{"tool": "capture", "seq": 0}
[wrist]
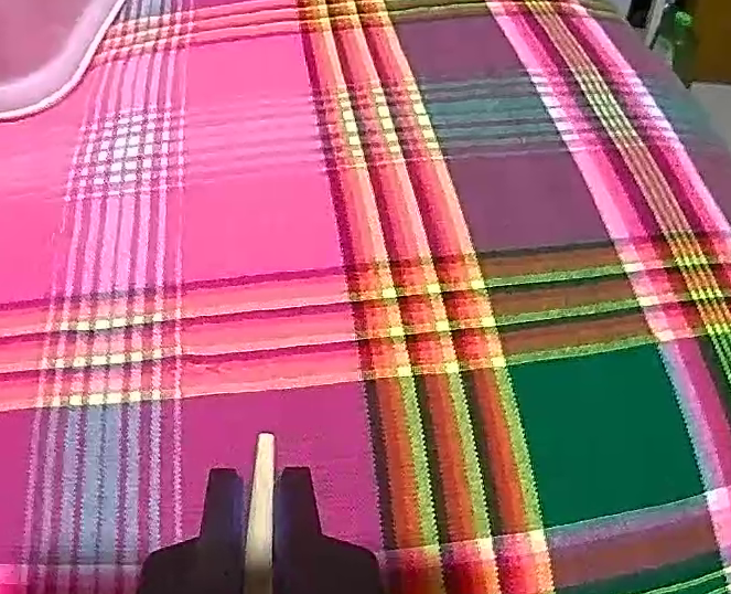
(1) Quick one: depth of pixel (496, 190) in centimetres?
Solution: 17
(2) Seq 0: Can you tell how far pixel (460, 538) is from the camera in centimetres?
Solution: 12
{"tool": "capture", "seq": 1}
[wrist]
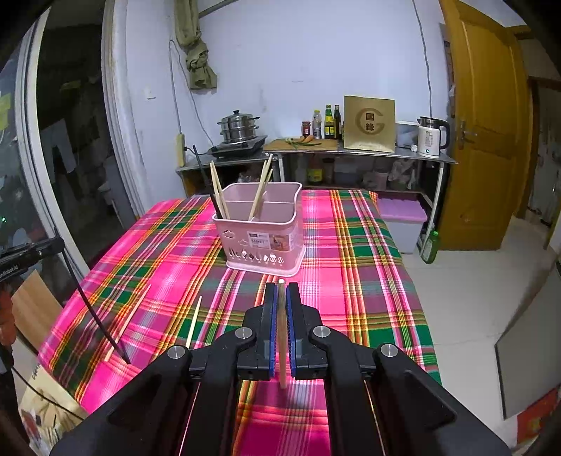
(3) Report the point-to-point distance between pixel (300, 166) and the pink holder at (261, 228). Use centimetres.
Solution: 130
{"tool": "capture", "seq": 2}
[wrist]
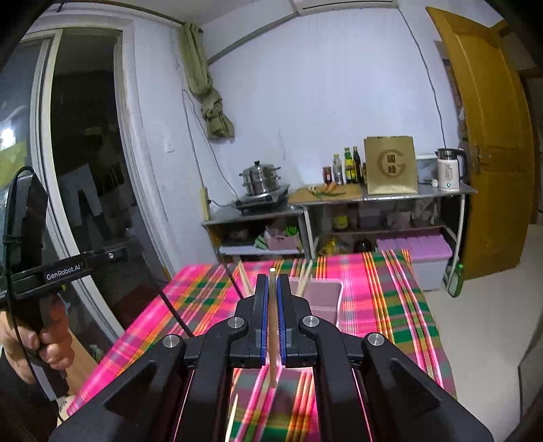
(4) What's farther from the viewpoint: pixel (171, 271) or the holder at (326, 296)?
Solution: pixel (171, 271)
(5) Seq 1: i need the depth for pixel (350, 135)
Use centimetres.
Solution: 110
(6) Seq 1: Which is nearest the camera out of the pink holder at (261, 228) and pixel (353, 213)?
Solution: pink holder at (261, 228)
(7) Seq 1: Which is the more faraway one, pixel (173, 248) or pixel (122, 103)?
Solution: pixel (122, 103)
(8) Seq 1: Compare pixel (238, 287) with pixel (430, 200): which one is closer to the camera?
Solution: pixel (238, 287)
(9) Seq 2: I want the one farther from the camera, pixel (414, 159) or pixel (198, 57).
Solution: pixel (198, 57)
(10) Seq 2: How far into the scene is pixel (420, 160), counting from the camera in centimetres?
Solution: 102
